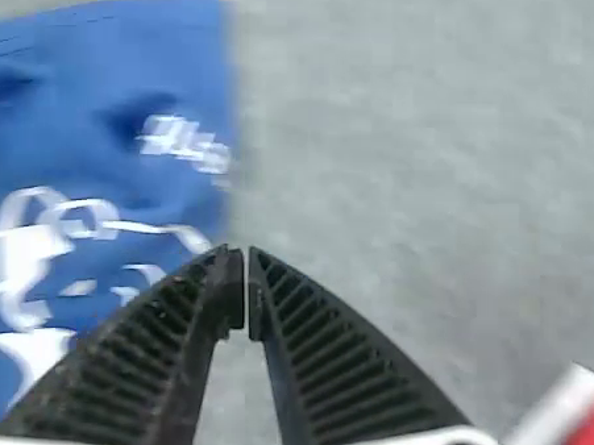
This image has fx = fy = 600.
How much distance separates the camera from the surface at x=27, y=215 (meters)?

0.271 meters

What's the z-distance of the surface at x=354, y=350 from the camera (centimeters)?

10.2 centimeters

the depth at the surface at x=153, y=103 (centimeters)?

28.3 centimeters

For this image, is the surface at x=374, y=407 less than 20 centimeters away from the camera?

Yep

